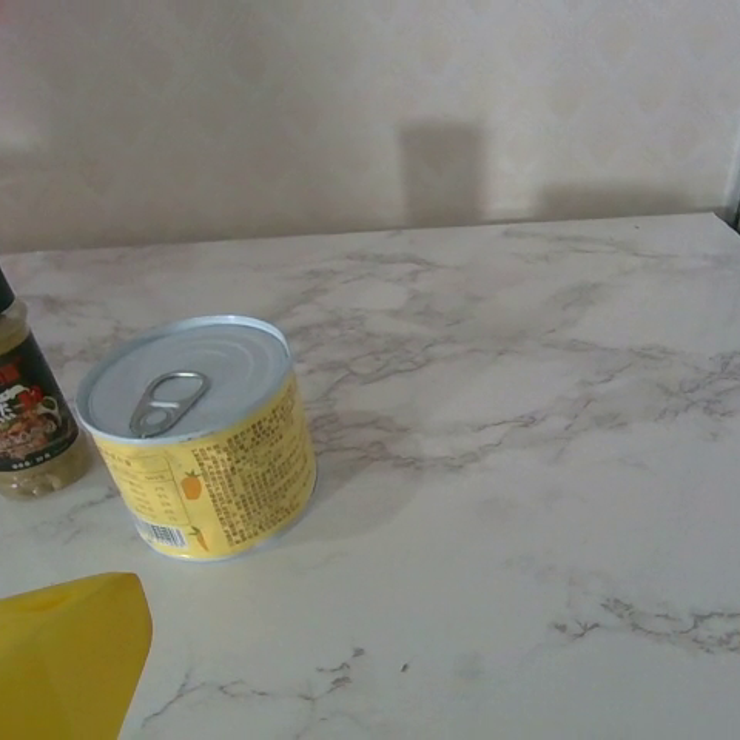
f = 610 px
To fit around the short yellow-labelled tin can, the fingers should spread 6.9 cm.
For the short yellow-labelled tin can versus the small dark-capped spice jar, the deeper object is the small dark-capped spice jar.
